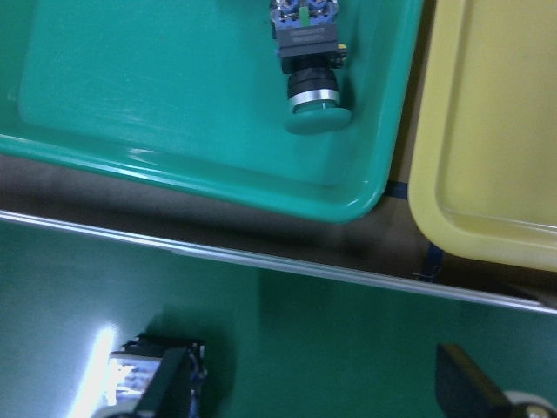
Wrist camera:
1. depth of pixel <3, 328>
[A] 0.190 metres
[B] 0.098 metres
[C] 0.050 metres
A
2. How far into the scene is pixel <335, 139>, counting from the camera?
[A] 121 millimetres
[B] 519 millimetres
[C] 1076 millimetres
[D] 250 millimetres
D
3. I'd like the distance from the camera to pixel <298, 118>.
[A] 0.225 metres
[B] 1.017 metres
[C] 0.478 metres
A
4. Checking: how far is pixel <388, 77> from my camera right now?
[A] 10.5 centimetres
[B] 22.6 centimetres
B
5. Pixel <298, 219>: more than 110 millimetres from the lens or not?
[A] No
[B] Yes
B
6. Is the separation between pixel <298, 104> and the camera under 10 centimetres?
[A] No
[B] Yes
A
